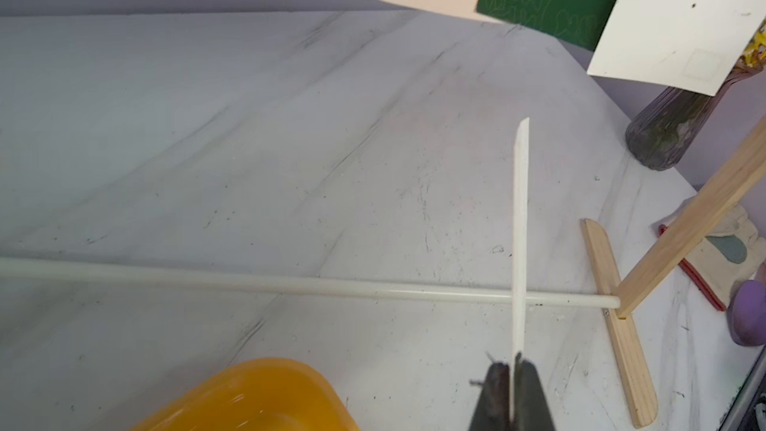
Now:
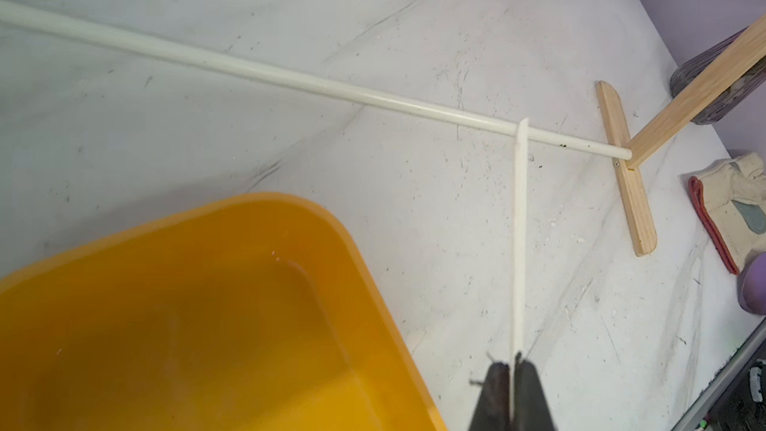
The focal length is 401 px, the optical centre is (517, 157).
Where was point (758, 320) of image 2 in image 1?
[756, 351]
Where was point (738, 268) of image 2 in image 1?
[725, 303]
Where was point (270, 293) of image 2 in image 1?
out of view
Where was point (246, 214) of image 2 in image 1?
[232, 385]
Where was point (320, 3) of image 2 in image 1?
[286, 159]
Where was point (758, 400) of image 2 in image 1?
out of view
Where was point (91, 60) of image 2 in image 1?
[86, 271]
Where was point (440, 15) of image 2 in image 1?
[397, 139]
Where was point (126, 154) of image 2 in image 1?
[122, 350]
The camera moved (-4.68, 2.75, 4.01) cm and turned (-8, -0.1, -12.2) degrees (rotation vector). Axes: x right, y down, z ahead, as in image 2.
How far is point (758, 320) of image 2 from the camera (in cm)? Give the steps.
Match in image 1: (756, 351)
Lens distortion: small, but non-square pixels can throw off triangulation
Estimated depth ≈ 52.3 cm
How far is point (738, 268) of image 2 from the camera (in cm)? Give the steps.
Match in image 1: (725, 303)
Lens distortion: small, but non-square pixels can throw off triangulation
Estimated depth ≈ 53.3 cm
